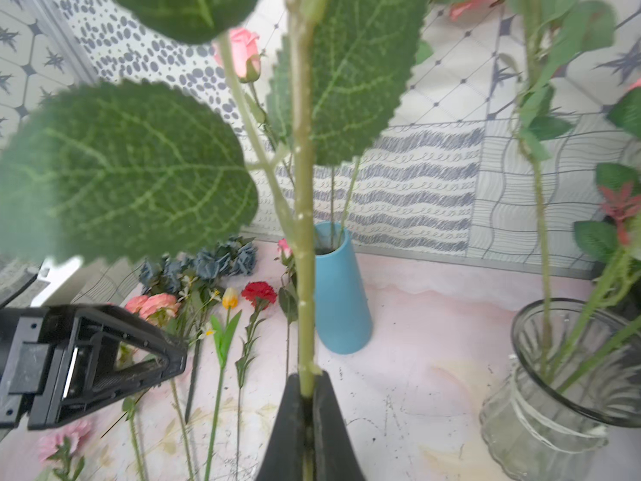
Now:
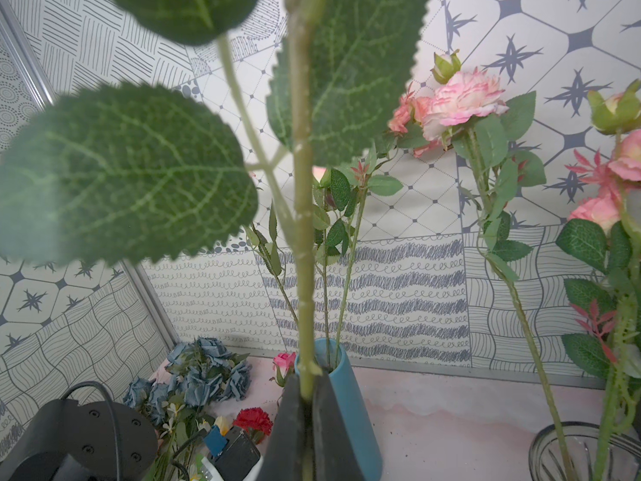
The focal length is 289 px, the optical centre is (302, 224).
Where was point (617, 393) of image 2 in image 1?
[616, 274]
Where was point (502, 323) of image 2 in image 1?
[506, 217]
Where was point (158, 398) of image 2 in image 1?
[172, 271]
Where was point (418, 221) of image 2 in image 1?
[439, 105]
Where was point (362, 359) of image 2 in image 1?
[361, 246]
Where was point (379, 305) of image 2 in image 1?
[384, 196]
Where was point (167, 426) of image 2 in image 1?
[183, 293]
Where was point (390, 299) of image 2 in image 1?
[397, 190]
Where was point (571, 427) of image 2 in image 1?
[559, 302]
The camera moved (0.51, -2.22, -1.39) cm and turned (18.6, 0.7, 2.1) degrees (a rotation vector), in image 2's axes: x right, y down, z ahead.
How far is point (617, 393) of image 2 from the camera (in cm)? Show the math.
In image 1: (616, 274)
Lens distortion: small, but non-square pixels can throw off triangulation
Estimated depth ≈ 22.8 cm
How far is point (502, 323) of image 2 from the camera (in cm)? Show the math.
In image 1: (506, 217)
Lens distortion: small, but non-square pixels can throw off triangulation
Estimated depth ≈ 51.3 cm
